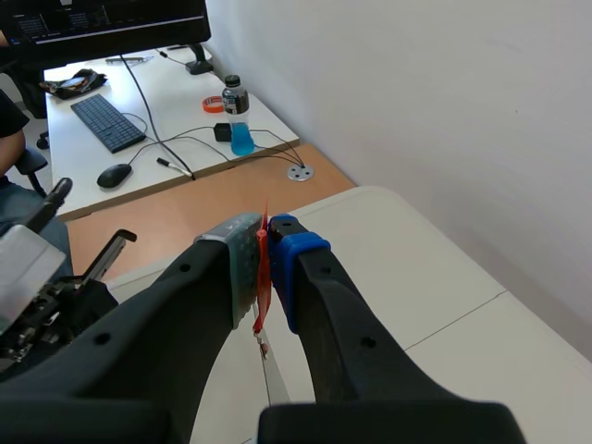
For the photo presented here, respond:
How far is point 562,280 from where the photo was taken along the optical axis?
541mm

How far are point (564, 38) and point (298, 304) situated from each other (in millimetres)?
518

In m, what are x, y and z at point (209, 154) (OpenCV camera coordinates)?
(-0.268, -0.189, 1.058)

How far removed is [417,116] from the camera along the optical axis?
0.686 m

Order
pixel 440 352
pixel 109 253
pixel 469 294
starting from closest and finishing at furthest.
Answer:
pixel 109 253 → pixel 440 352 → pixel 469 294

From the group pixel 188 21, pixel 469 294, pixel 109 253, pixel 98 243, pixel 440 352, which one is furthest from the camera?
pixel 188 21

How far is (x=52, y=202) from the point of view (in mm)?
187

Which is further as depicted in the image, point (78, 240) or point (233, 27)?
point (233, 27)

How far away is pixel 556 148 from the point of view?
48.3 centimetres

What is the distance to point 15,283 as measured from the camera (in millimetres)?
153

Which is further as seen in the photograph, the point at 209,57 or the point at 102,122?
the point at 209,57

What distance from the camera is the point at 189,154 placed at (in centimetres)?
105.9

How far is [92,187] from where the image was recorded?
96.3cm

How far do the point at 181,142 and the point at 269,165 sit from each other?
29.6 cm

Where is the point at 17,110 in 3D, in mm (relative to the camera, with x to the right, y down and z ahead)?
(-928, -357, 1165)

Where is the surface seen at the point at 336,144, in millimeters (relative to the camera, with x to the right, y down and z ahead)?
(94, -203, 984)

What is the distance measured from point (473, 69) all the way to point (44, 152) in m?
2.468

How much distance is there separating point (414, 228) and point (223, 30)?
1.239 meters

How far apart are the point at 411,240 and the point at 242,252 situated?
18.06 inches

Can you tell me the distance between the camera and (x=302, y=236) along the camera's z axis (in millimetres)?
107

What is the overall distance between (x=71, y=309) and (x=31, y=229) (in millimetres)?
61

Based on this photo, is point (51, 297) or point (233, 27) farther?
point (233, 27)

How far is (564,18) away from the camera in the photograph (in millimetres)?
423
